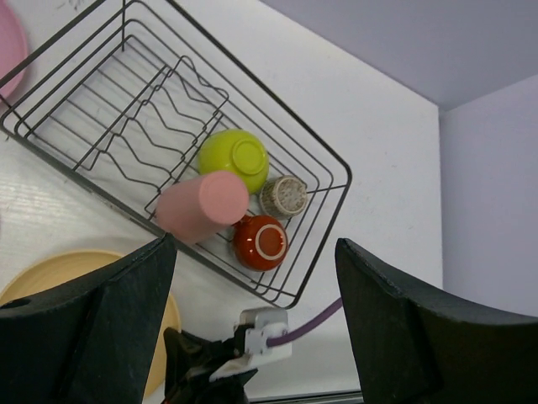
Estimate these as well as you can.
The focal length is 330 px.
Which object is more distant from the gripper's fingertips, the lime-green bowl at (x=234, y=151) or the salmon-pink tumbler?
Answer:
lime-green bowl
Which side of the image would the rack at (x=120, y=115) move toward on its way to the red mug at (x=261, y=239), the left or the right?
Answer:
right
Should the red mug go down or up in the frame in order to reach the rack at (x=120, y=115)?
Answer:
up
